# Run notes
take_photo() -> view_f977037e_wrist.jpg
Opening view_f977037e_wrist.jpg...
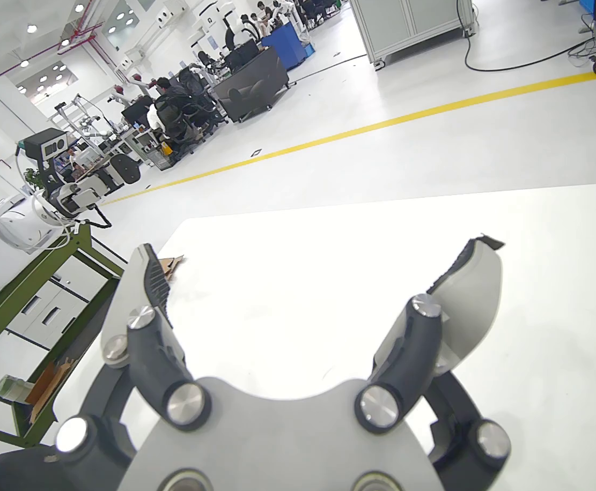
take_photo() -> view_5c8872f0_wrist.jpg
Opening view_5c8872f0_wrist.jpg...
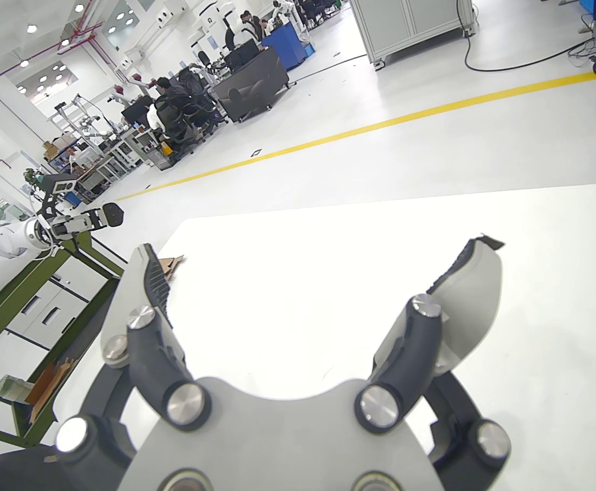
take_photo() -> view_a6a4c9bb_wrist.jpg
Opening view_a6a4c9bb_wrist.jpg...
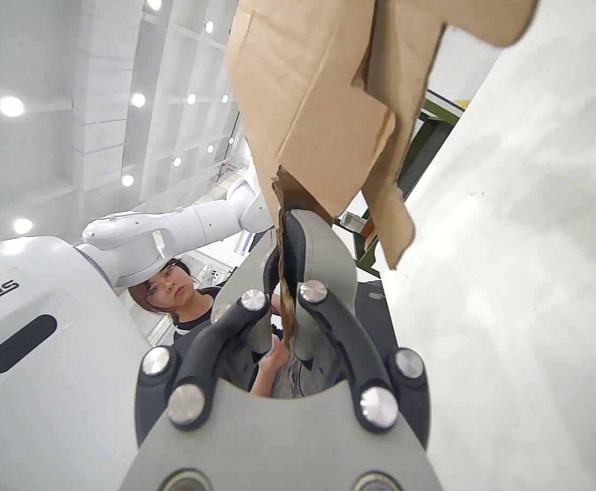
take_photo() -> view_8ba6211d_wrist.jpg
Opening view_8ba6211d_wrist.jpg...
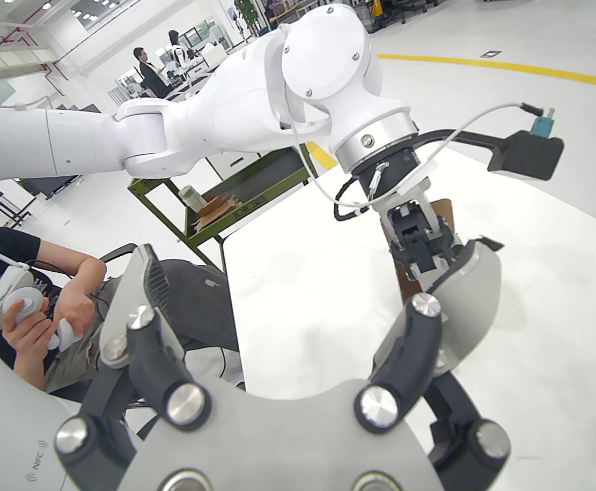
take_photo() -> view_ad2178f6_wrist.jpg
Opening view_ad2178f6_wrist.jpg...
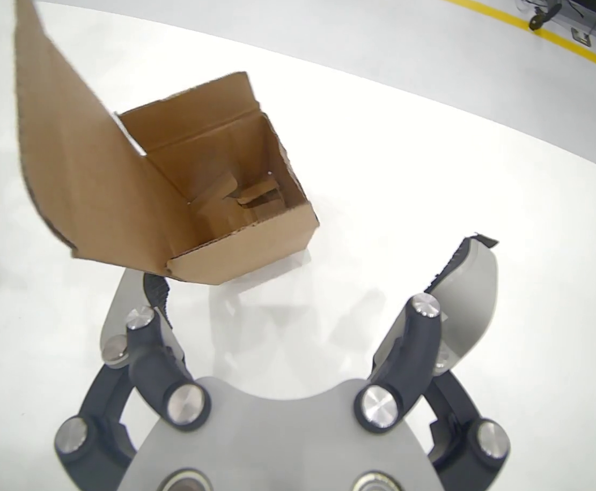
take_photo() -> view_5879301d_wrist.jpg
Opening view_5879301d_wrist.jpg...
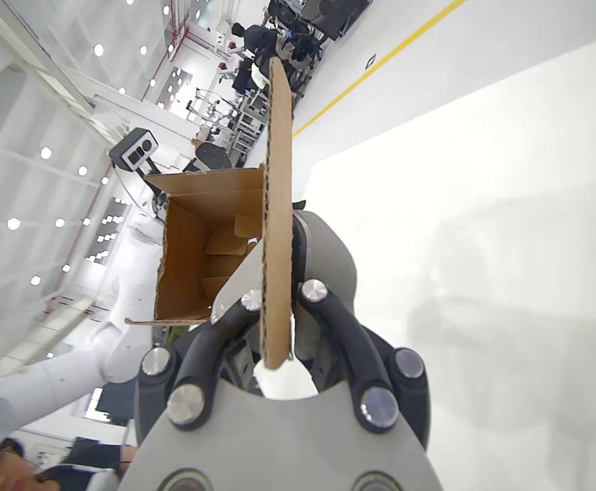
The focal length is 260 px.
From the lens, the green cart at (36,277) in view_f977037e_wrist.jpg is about eighty-one centimetres away.
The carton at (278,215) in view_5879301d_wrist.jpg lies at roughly eight centimetres from the camera.
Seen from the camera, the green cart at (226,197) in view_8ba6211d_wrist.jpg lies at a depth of one hundred twelve centimetres.
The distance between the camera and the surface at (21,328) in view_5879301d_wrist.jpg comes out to four hundred seventy-nine centimetres.
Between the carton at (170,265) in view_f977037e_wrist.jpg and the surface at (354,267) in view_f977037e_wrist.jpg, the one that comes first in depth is the surface at (354,267) in view_f977037e_wrist.jpg.
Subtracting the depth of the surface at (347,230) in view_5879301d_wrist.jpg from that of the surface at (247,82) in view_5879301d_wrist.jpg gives three hundred seven centimetres.
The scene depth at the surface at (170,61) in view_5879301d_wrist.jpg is five hundred ninety-eight centimetres.
